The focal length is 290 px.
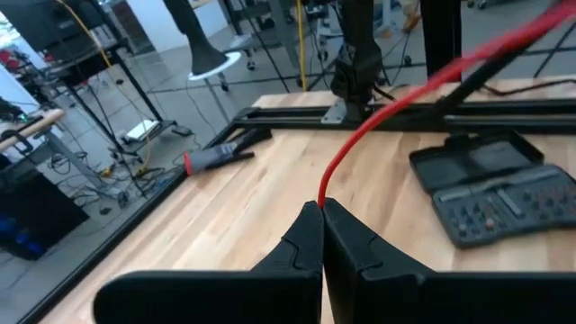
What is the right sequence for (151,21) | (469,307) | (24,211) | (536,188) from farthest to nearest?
1. (151,21)
2. (24,211)
3. (536,188)
4. (469,307)

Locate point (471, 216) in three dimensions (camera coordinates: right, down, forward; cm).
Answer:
(22.5, 6.4, 36.0)

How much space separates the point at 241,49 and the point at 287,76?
27.81 inches

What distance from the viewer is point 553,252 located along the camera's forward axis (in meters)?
0.314

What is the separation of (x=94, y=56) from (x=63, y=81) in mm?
332

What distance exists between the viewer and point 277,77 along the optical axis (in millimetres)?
3405

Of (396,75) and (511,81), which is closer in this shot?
(511,81)

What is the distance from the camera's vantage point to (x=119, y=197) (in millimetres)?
2434

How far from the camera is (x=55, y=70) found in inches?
92.40

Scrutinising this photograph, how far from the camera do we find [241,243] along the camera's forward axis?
484 mm

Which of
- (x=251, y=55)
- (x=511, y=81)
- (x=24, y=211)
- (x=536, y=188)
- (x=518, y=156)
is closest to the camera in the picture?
(x=536, y=188)

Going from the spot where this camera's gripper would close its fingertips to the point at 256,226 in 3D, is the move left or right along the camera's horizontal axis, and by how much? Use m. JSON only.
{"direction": "left", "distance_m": 0.069}

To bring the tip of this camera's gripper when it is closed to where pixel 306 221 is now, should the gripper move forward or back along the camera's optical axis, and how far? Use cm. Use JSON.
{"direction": "back", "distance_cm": 2.5}

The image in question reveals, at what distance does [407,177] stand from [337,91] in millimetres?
223

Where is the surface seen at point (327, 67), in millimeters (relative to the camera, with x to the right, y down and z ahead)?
(385, -1025, 3047)

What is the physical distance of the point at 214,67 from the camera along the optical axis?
6.324 feet

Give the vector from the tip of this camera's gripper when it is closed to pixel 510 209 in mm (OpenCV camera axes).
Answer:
(255, 34, 237)

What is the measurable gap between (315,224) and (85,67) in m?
3.118

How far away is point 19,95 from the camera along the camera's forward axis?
2.765 m

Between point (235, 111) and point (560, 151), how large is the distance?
9.430ft

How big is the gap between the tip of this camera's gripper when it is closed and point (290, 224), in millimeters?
380

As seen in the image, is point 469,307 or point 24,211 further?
point 24,211

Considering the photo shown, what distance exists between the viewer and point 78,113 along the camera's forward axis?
10.731ft

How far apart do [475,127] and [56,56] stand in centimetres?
296.0

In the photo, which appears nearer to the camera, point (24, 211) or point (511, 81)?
point (511, 81)

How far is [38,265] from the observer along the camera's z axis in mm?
2096

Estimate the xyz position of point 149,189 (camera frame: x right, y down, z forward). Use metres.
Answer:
(-1.165, 0.203, 2.408)
